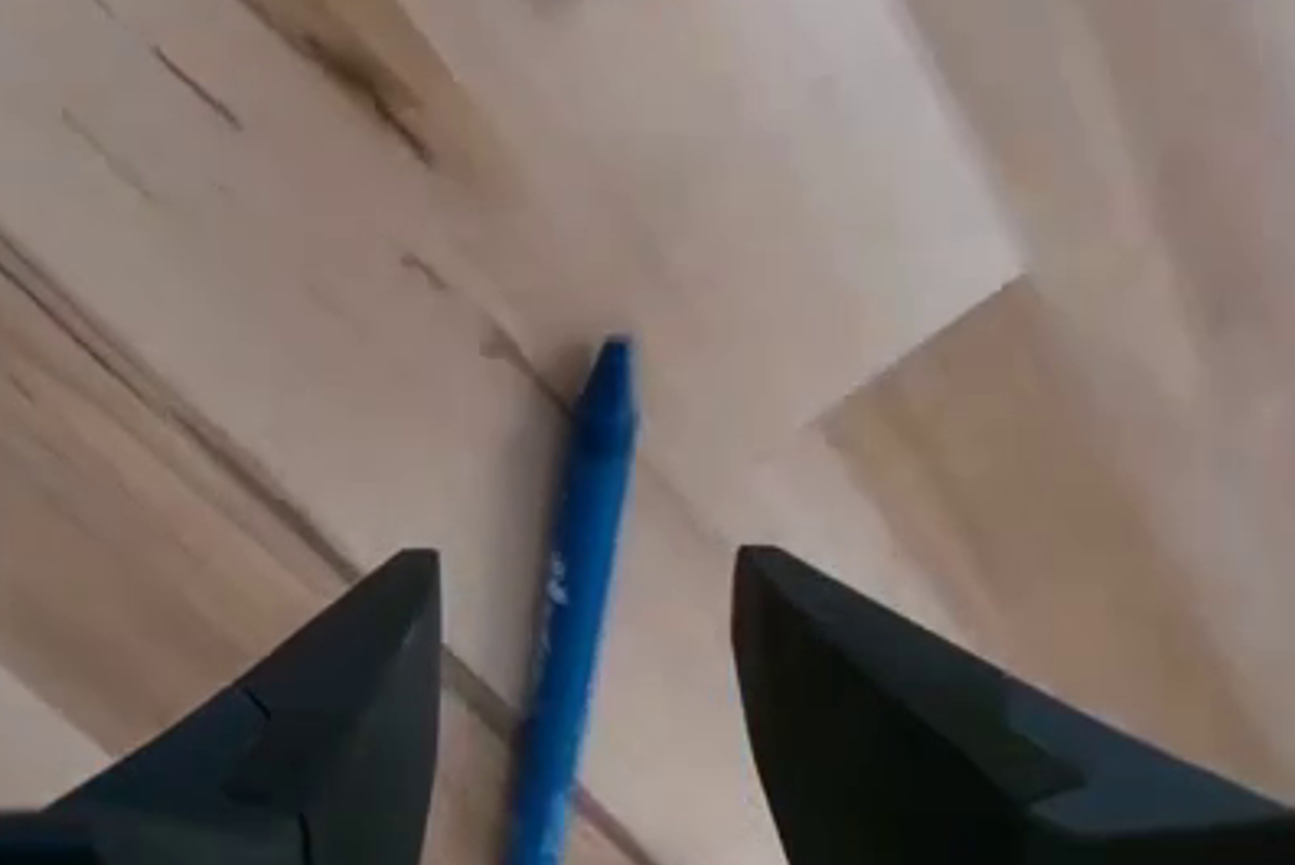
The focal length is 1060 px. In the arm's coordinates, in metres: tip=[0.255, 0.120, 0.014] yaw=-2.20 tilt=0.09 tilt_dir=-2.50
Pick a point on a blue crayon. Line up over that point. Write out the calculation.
Blue crayon: pixel (605, 412)
Going straight down, the gripper lands at: (566, 485)
Gap right in the image ≈ 0.005 m
Gap up in the image ≈ 0.010 m
Image right, in the arm's axes = (cos(yaw), sin(yaw)) = (cos(-2.20), sin(-2.20)) = (-0.589, -0.808)
Image up, in the arm's axes = (-sin(yaw), cos(yaw)) = (0.808, -0.589)
Move = gap right × image right + gap up × image up = 0.005 × (-0.589, -0.808) + 0.010 × (0.808, -0.589) = (0.005, -0.010) m
Goal = tip + move = (0.255, 0.120) + (0.005, -0.010) = (0.260, 0.110) m
Distance to move = √(0.005² + (-0.010)²) = 0.011 m
Already lined up (within 0.02 m)? 0.011 < 0.02, so yes
